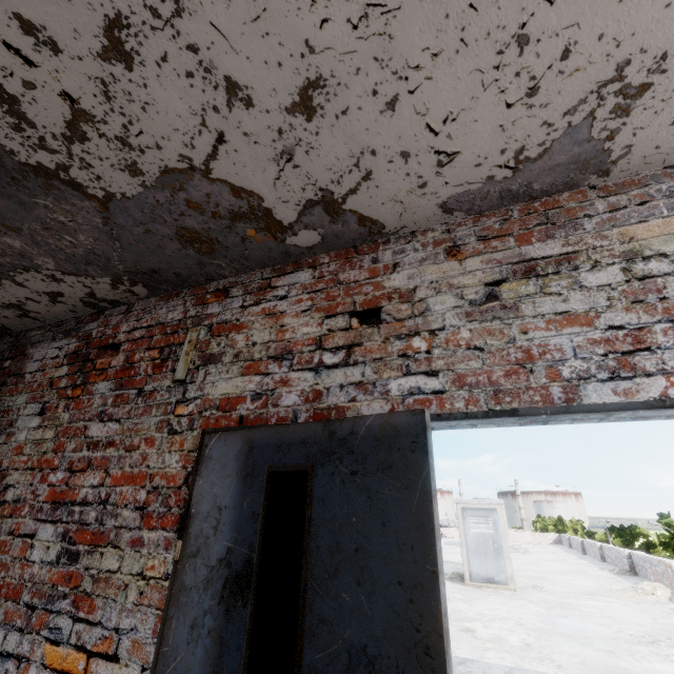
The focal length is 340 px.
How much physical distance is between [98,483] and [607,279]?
2.69 m

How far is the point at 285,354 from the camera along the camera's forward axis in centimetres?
179

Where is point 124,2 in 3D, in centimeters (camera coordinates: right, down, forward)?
(-65, -102, 103)

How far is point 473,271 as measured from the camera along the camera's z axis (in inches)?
62.1

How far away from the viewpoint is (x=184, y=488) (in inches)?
65.4

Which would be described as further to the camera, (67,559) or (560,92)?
(67,559)

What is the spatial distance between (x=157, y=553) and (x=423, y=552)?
50.5 inches

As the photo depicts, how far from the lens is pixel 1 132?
4.64 ft

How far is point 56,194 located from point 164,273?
675 mm

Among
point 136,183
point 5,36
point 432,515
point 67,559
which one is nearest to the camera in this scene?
point 432,515

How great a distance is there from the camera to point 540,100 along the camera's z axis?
123 centimetres

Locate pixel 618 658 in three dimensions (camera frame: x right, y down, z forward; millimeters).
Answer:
(4278, 4885, 5117)

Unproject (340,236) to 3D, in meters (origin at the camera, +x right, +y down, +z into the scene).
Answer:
(0.02, -0.56, 1.88)

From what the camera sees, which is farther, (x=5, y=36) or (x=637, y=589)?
(x=637, y=589)

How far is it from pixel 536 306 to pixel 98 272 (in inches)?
102

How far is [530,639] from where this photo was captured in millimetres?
5766

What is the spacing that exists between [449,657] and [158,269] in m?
2.35

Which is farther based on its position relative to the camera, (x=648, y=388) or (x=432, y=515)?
(x=648, y=388)

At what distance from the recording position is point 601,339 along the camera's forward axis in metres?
1.25

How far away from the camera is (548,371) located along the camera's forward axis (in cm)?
127

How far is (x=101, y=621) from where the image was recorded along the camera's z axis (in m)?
1.52

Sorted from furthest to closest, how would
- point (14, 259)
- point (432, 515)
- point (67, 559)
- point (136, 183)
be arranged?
1. point (14, 259)
2. point (67, 559)
3. point (136, 183)
4. point (432, 515)

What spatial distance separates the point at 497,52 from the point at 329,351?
130 centimetres
